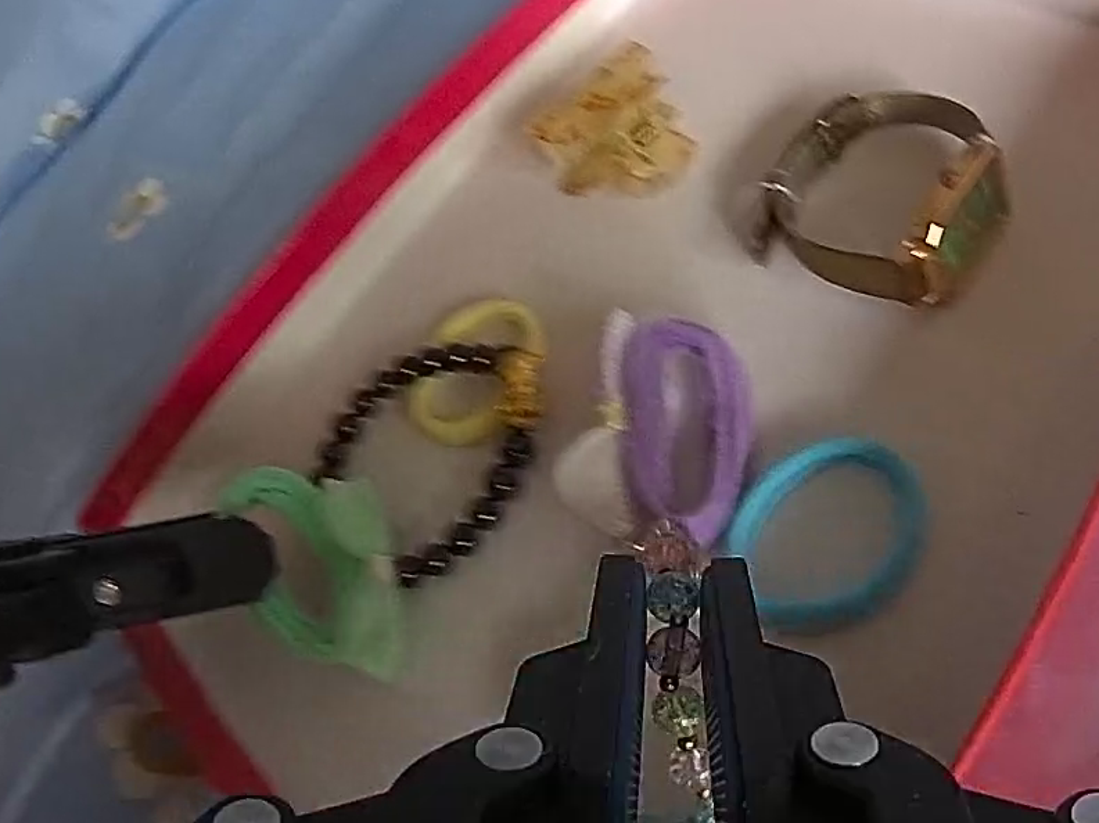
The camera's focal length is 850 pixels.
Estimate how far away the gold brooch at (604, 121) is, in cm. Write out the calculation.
True span ≈ 3.8 cm
Endpoints: (576, 80), (653, 193)
Span in pixels = sqrt((653 - 576)^2 + (193 - 80)^2) = 137 px
Depth = focal length * true span / span in pixels = 850 * 3.8 / 137 = 23.6 cm
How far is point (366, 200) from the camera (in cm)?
23.9
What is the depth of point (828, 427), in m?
0.17
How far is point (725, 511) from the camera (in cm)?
16.3
